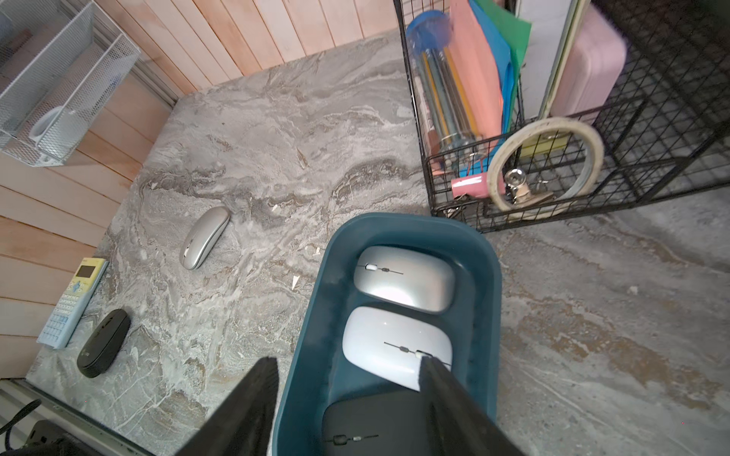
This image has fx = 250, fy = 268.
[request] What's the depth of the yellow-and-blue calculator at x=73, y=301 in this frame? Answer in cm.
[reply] 49.9 cm
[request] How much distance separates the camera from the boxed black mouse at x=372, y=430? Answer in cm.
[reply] 22.8 cm
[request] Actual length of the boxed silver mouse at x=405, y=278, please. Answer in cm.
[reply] 10.7 cm
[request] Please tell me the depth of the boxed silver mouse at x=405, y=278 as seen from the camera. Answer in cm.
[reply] 26.9 cm
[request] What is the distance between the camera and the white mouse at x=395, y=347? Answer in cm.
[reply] 24.5 cm
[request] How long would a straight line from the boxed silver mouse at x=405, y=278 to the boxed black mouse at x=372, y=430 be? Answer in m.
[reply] 0.131 m
